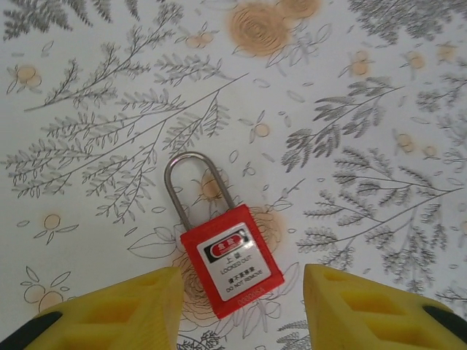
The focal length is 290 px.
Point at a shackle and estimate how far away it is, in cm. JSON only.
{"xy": [187, 154], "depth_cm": 16.2}
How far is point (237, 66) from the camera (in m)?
0.192
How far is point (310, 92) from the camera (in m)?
0.194
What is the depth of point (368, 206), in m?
0.179
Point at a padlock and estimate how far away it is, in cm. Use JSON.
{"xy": [237, 270], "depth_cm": 14.1}
